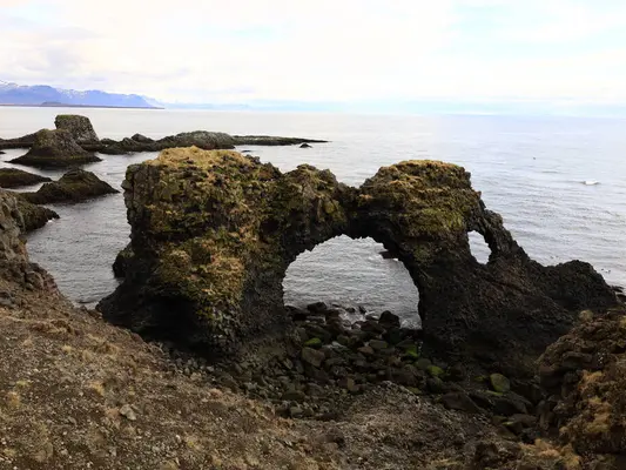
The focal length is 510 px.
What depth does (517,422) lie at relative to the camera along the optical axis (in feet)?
79.9

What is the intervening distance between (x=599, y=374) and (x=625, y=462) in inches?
168

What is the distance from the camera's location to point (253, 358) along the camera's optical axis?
3008cm

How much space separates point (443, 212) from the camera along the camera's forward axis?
122ft

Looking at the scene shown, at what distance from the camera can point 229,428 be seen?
17.8 m

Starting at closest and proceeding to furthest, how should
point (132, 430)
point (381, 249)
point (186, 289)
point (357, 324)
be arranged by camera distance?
point (132, 430) < point (186, 289) < point (357, 324) < point (381, 249)

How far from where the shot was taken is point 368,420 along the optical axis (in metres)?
23.5

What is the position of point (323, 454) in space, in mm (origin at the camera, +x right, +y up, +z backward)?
(386, -8083, -18843)

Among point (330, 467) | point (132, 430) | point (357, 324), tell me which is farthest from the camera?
point (357, 324)

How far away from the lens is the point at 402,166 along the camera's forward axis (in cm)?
3946

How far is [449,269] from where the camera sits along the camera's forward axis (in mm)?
36088

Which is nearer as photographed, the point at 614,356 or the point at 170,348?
the point at 614,356

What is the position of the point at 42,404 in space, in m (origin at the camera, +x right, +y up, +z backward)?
(-7.64, -4.80, -14.24)

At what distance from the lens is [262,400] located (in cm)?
2521

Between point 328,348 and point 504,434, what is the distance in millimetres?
12216

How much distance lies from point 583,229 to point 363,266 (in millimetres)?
37466

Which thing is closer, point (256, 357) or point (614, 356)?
point (614, 356)

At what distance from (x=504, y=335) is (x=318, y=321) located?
41.5 feet

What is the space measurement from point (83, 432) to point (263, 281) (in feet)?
66.0

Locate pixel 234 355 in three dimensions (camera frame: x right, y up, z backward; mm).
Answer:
(-4615, -7053, -29787)

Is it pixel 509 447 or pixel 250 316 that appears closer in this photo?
pixel 509 447

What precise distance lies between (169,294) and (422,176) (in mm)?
20372

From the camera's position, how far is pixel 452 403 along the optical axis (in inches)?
1048
